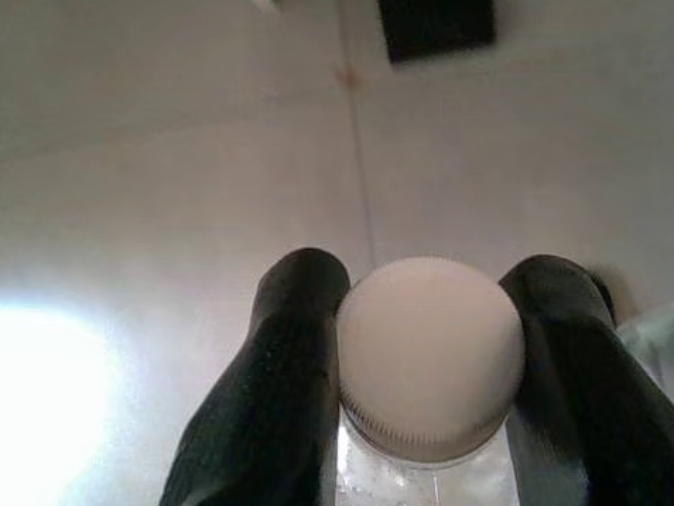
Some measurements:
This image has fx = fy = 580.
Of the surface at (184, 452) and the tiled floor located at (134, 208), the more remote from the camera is the tiled floor located at (134, 208).
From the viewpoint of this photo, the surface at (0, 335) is 766 millimetres away.
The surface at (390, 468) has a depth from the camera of 94 millimetres.
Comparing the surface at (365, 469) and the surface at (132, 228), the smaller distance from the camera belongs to the surface at (365, 469).
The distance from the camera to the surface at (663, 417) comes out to 61 millimetres.
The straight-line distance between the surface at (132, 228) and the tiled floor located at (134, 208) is 24 millimetres.
